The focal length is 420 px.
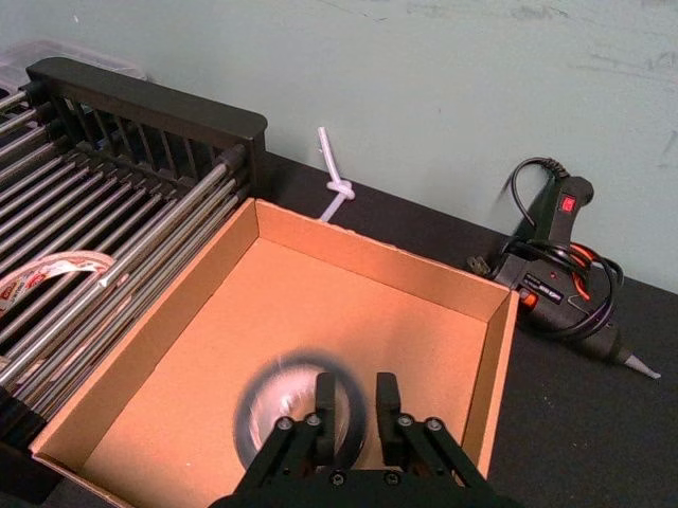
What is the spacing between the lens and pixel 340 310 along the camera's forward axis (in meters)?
0.297

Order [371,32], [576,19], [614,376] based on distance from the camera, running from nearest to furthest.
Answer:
[576,19] < [614,376] < [371,32]

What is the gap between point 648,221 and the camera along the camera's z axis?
1.009 ft

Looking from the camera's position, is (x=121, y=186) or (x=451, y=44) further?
(x=121, y=186)

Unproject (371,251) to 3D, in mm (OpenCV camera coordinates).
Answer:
(21, -6, 297)

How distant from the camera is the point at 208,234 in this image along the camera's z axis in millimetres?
281

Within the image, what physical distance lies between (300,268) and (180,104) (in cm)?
15.1

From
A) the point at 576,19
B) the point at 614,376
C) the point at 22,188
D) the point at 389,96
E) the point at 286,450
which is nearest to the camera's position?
the point at 286,450

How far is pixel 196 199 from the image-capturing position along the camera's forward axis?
25.9 centimetres

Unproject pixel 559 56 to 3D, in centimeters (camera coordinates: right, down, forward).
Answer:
(13.9, -13.0, 26.3)

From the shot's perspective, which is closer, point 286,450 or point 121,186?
point 286,450

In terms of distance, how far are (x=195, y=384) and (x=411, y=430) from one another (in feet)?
0.511

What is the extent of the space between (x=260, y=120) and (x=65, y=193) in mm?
197

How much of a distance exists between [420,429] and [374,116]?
0.881 ft

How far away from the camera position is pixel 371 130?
0.360 m

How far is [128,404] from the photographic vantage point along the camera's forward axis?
24.5 centimetres

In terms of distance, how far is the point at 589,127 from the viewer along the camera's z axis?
0.927 feet

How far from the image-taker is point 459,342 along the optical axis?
0.936 feet

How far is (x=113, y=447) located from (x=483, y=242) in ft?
0.980

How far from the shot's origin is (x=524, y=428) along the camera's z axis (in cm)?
24.9

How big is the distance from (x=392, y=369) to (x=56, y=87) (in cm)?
34.6

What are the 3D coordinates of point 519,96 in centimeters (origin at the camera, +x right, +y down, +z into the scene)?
(12.4, -11.4, 28.9)
